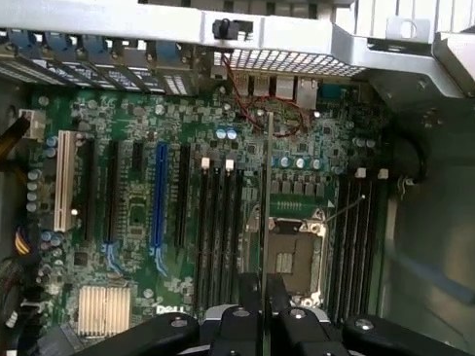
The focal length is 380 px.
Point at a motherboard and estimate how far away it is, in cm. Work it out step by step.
Pixel: (146, 184)
Edges: (27, 214), (373, 209)
Apparent size = √((373 − 27)² + (214 − 209)²) = 346 px
Real size ≈ 31.0 cm
Distance from the camera = focal length × real size ÷ apparent size = 380 × 31.0 ÷ 346 = 34.0 cm
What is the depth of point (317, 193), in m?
0.34
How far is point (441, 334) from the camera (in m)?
0.27
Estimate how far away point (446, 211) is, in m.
0.27
